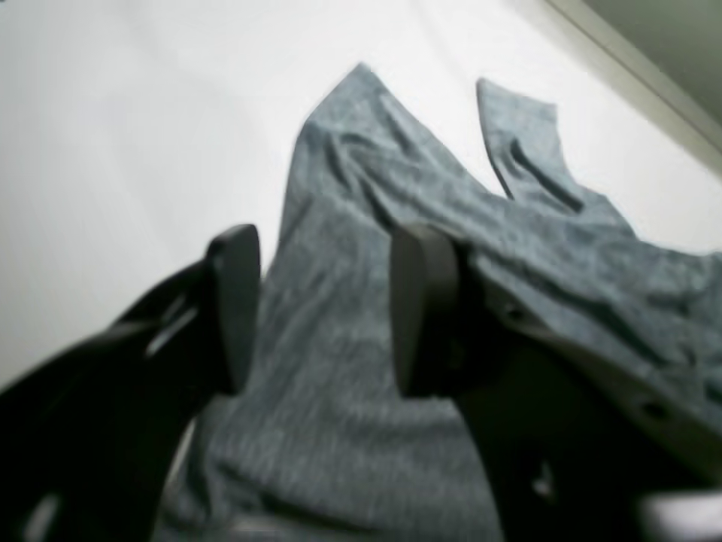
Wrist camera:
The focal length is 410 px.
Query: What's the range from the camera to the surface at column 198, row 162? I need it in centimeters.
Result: Roughly 26.9 cm from the viewpoint.
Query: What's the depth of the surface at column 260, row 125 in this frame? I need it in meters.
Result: The depth is 0.299 m.
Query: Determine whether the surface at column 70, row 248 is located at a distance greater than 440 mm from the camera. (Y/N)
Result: N
